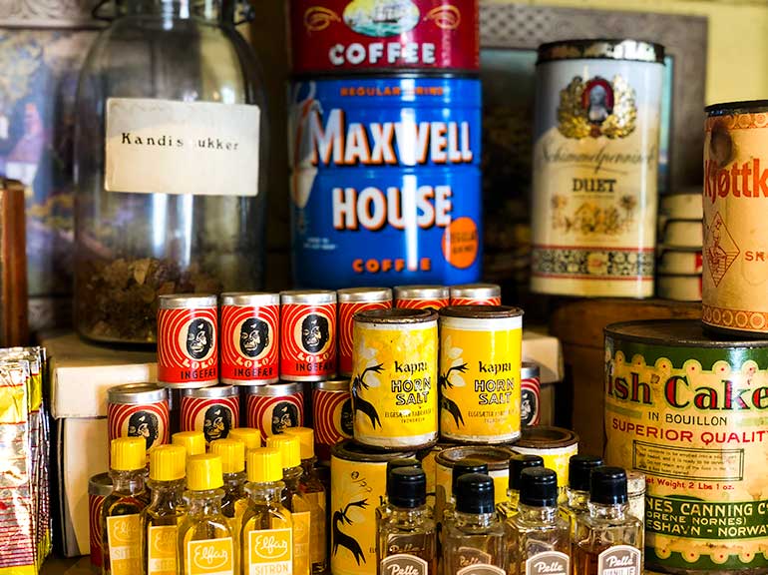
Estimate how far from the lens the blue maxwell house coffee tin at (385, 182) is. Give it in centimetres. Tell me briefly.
About 107.6 centimeters from the camera.
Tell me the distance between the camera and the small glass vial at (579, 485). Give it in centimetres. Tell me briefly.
Depth: 87.0 centimeters.
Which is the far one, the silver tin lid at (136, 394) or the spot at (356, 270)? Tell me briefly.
The spot at (356, 270) is the more distant one.
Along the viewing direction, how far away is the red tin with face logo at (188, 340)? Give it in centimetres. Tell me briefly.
93.6 centimeters from the camera.
